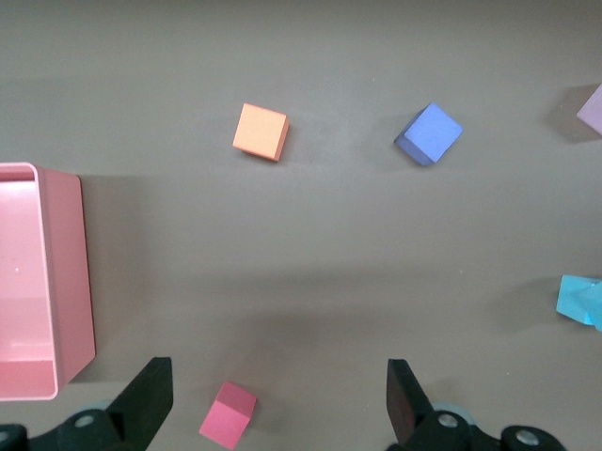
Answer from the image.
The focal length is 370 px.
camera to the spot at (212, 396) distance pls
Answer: It's about 59.5 centimeters away.
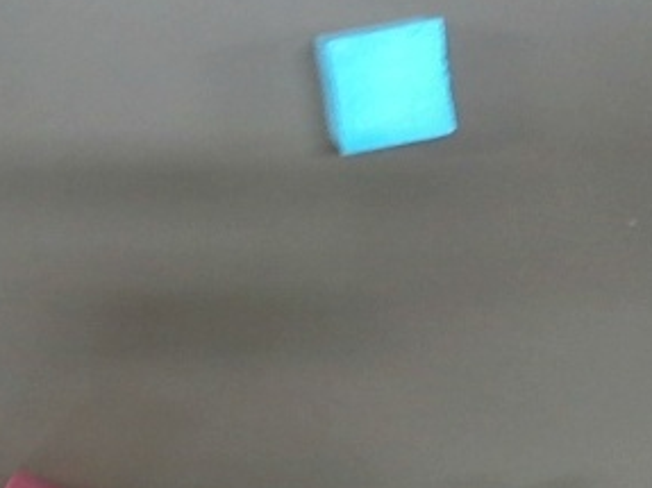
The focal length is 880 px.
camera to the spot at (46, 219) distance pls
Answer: It's about 50.9 centimeters away.
